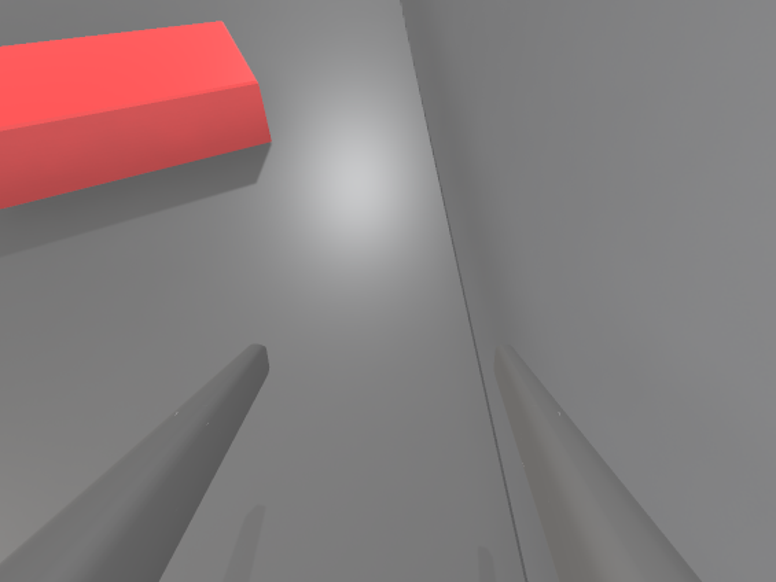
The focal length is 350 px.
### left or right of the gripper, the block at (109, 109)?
Confirmed: left.

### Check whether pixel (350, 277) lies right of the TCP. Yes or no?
no

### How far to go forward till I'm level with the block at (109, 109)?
7.8 centimetres.

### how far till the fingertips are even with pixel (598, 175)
2.5 centimetres along the approach axis.

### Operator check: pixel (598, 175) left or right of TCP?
Hmm, right.

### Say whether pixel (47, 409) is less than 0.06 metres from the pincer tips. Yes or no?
no

